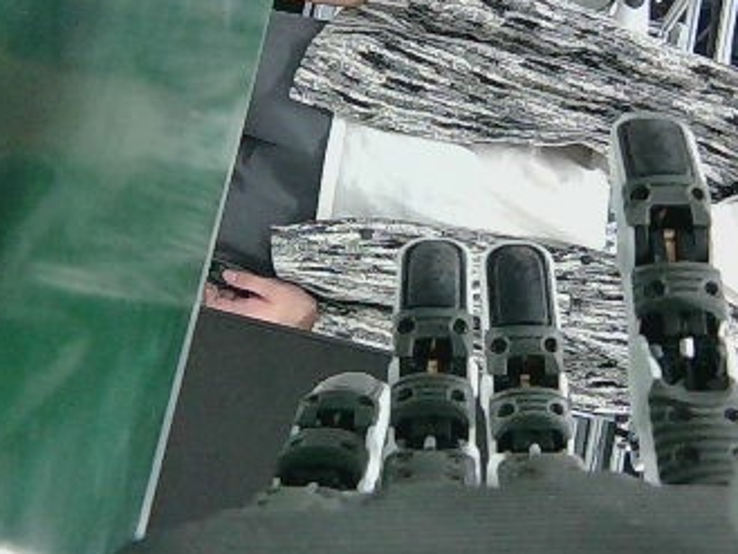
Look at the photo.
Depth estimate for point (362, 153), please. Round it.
132cm
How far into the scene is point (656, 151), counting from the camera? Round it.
25cm
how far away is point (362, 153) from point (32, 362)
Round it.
118cm
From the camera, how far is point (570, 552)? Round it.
11cm
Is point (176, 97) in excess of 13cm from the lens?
yes
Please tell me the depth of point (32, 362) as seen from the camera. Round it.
16cm
